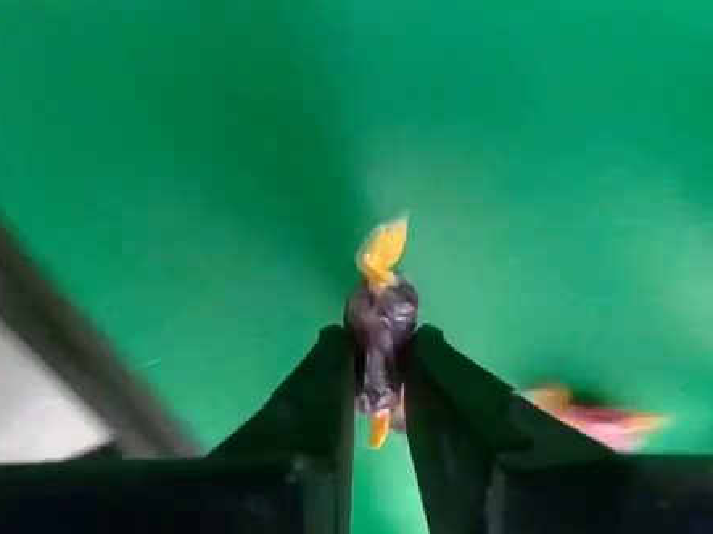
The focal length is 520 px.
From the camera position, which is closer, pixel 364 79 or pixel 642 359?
pixel 364 79

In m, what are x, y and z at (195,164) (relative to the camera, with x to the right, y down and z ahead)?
(-0.035, -0.022, 0.111)

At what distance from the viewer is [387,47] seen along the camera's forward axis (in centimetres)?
10.6

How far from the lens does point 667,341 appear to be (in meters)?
0.170

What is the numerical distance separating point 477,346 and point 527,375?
0.023m

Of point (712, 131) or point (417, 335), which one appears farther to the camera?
point (712, 131)

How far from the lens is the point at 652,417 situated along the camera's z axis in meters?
0.188

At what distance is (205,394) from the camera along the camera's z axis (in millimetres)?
144

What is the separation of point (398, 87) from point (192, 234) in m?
0.056

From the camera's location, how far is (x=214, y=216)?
4.63 inches

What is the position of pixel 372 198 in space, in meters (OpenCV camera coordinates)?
(0.004, -0.016, 0.123)

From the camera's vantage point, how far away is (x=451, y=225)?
132 mm

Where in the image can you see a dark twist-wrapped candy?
[380,319]

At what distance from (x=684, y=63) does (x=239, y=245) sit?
0.111 meters

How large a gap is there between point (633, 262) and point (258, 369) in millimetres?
109

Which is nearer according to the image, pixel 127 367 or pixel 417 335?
pixel 417 335

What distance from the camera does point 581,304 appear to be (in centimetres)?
15.4

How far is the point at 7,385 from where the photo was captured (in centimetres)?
14.5
